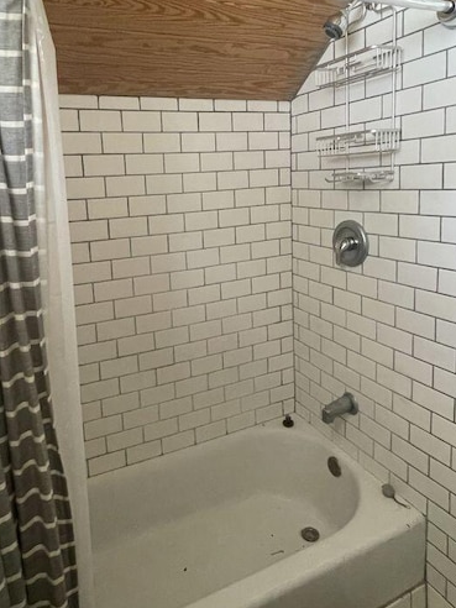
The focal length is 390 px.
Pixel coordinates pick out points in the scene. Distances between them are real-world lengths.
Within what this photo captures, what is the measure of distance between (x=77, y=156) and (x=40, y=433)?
1033 millimetres

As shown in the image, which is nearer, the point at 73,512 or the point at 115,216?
the point at 73,512

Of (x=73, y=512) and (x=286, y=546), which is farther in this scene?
(x=286, y=546)

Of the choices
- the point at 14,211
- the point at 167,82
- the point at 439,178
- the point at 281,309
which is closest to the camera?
the point at 14,211

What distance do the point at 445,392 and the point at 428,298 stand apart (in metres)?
0.29

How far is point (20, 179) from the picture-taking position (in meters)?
0.67

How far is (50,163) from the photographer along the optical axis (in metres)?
0.71

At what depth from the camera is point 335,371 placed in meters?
1.82

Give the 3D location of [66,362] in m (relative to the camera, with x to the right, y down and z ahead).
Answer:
(-0.34, 0.11, 0.82)

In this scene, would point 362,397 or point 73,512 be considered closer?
point 73,512

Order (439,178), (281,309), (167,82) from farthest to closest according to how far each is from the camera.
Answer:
1. (281,309)
2. (167,82)
3. (439,178)

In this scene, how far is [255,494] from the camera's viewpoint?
2062mm

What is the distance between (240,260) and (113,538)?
1299 mm

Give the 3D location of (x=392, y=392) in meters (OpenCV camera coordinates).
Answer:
(0.59, 0.30, 1.55)

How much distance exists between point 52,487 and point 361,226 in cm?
128

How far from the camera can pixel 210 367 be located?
1896mm

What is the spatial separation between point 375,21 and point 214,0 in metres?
0.55

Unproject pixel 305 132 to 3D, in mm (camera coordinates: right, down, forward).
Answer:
(337, -765, 1657)

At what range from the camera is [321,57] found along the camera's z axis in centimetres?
148

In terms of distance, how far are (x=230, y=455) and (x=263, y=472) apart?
0.20 m

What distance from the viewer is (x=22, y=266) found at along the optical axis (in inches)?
28.5

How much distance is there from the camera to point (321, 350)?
1878mm

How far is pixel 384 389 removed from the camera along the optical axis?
1577mm
